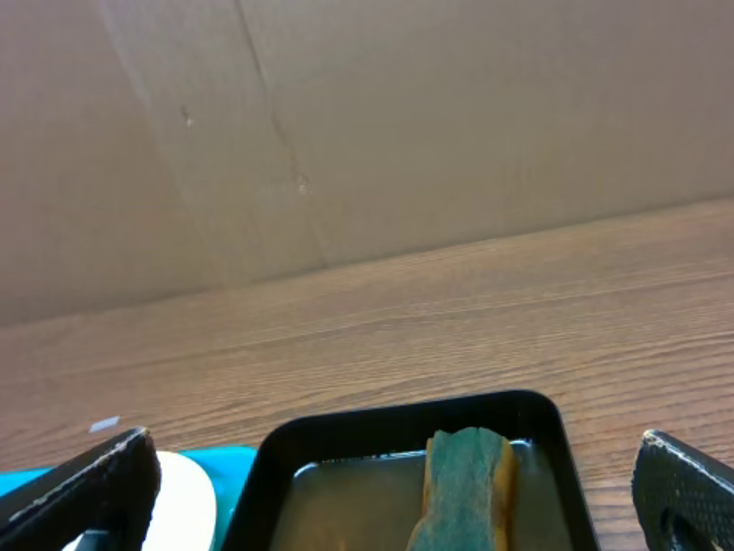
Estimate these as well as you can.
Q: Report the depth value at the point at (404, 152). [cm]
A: 56
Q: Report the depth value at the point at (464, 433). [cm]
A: 30
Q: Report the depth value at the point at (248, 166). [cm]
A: 60
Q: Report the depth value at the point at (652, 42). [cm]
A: 48
